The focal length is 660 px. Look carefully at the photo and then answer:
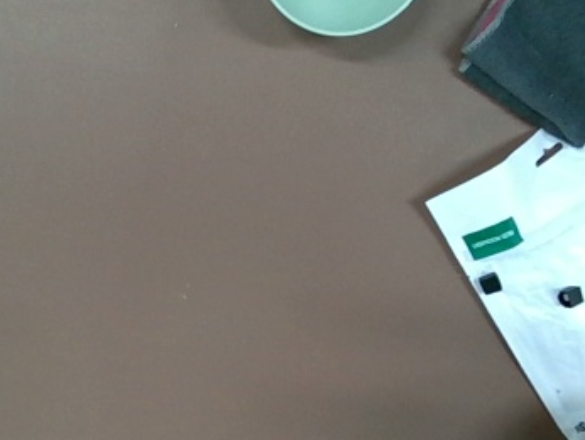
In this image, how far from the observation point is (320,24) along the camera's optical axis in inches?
19.24

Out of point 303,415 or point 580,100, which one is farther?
point 303,415

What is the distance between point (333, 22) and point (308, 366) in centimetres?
27.2

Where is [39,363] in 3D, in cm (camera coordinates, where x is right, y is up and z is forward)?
(-21.8, -12.3, 53.6)

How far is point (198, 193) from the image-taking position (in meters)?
0.526

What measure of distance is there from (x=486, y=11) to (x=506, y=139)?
0.317ft

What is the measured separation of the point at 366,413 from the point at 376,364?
0.046 m

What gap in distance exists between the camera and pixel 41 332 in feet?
1.749

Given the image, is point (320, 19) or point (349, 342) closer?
point (320, 19)

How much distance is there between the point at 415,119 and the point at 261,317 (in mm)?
199

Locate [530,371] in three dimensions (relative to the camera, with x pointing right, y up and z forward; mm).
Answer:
(199, -129, 566)

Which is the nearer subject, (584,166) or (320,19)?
(320,19)

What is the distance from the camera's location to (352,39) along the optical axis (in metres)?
0.519

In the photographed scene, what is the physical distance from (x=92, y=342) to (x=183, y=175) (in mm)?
163

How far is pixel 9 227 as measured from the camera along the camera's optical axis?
518 mm

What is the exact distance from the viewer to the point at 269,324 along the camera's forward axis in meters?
0.546

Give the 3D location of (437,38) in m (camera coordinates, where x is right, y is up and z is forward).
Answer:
(0.107, 0.135, 0.523)

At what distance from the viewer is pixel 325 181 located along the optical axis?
1.746 feet

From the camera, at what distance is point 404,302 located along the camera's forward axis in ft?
1.809

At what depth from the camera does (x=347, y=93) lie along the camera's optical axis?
52.4cm

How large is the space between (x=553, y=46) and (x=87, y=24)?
0.347 m
